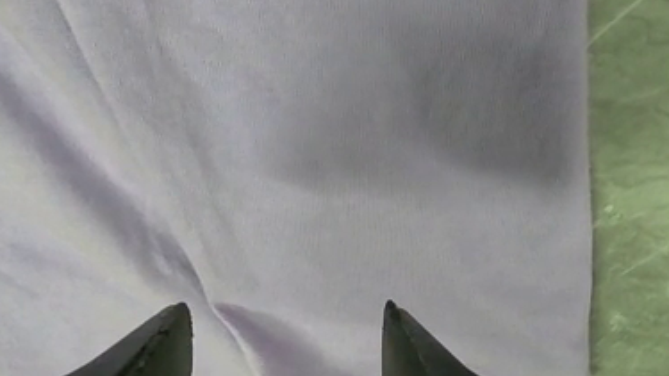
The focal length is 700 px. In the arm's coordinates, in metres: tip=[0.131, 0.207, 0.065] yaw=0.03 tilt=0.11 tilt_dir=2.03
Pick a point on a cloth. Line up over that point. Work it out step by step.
Cloth: pixel (86, 70)
Spot straight below the gripper: (299, 157)
Offset right in the image ≈ -0.051 m
Offset up in the image ≈ 0.028 m
Image right, in the arm's axes = (cos(yaw), sin(yaw)) = (cos(0.03), sin(0.03)) = (1.000, 0.030)
Image up, in the arm's axes = (-sin(yaw), cos(yaw)) = (-0.030, 1.000)
Move = offset right × image right + offset up × image up = -0.051 × (1.000, 0.030) + 0.028 × (-0.030, 1.000) = (-0.052, 0.026) m
Goal = tip + move = (0.131, 0.207) + (-0.052, 0.026) = (0.079, 0.233) m
Distance to move = √((-0.052)² + 0.026²) = 0.058 m
Lined up already (within 0.02 m)? 0.058 ≥ 0.02, so no
